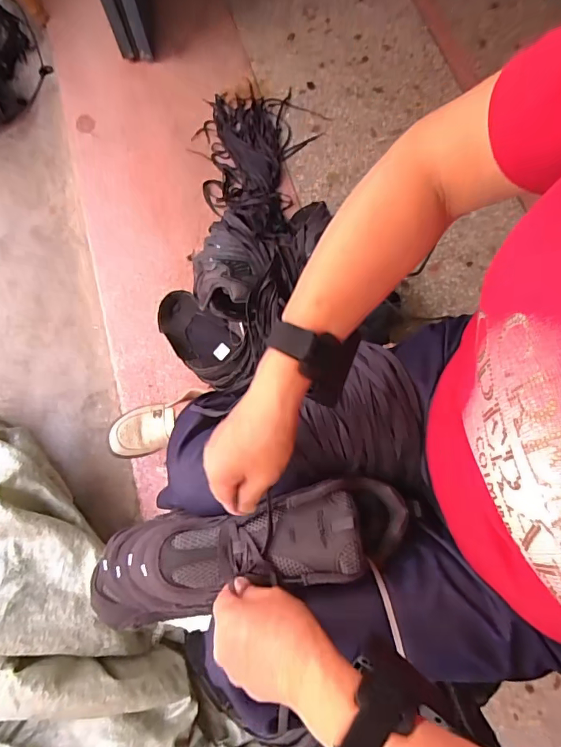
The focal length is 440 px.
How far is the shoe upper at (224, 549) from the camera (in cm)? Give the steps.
Edge pixels: (90, 583), (409, 518)
Physical span ≈ 32.5 cm
Apparent span = √((409 − 90)² + (583 − 518)²) = 326 px
Depth = focal length × physical span / apparent span = 440 × 32.5 / 326 = 43.9 cm
